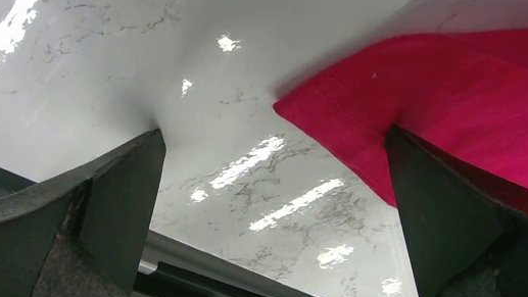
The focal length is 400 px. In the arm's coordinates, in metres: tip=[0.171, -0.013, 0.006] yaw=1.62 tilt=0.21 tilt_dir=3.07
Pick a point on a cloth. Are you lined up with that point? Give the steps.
Cloth: pixel (504, 100)
Where the gripper would land: (272, 135)
Offset right in the image ≈ 0.079 m
Offset up in the image ≈ 0.019 m
Image right, in the arm's axes = (cos(yaw), sin(yaw)) = (cos(1.62), sin(1.62)) = (-0.049, 0.999)
Image up, in the arm's axes = (-sin(yaw), cos(yaw)) = (-0.999, -0.049)
Move = offset right · image right + offset up · image up = 0.079 · (-0.049, 0.999) + 0.019 · (-0.999, -0.049) = (-0.023, 0.078) m
Target = tip + move = (0.171, -0.013) + (-0.023, 0.078) = (0.148, 0.065) m
Distance to move = √((-0.023)² + 0.078²) = 0.081 m
Lined up (within 0.02 m)? 0.081 ≥ 0.02, so no
